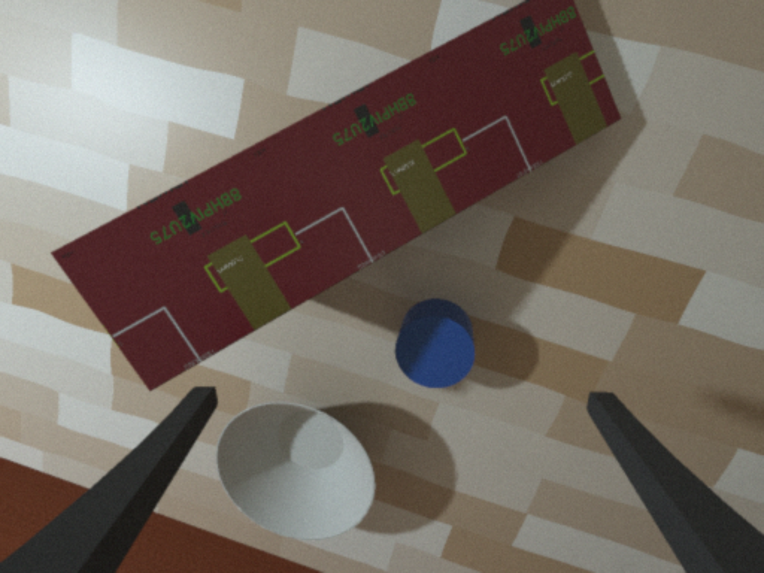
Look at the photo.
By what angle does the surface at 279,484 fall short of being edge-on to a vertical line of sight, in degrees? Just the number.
39
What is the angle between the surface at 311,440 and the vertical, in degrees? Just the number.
90
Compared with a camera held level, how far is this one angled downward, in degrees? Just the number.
70
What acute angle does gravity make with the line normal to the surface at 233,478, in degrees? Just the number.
52
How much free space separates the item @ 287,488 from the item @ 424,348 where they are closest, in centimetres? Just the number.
5
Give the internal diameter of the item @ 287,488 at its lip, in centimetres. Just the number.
10
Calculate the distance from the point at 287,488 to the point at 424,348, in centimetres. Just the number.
15
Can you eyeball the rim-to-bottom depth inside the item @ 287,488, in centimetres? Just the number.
3
